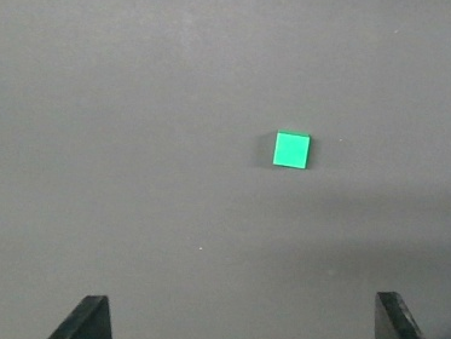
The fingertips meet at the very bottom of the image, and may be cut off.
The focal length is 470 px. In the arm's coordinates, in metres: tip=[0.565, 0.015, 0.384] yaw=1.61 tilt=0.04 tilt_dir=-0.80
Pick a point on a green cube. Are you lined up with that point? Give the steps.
Green cube: at (292, 150)
Spot straight below the gripper: (275, 166)
Offset right in the picture: about 0.019 m
Offset up in the picture: about 0.018 m
Picture right, in the arm's axes = (cos(yaw), sin(yaw)) = (cos(1.61), sin(1.61)) = (-0.039, 0.999)
Picture up, in the arm's axes = (-sin(yaw), cos(yaw)) = (-0.999, -0.039)
Move = offset right * picture right + offset up * picture up = 0.019 * (-0.039, 0.999) + 0.018 * (-0.999, -0.039) = (-0.019, 0.018) m
Goal = tip + move = (0.565, 0.015) + (-0.019, 0.018) = (0.546, 0.033) m
Distance to move = sqrt((-0.019)^2 + 0.018^2) = 0.026 m
Lined up (within 0.02 m)? 0.026 >= 0.02, so no
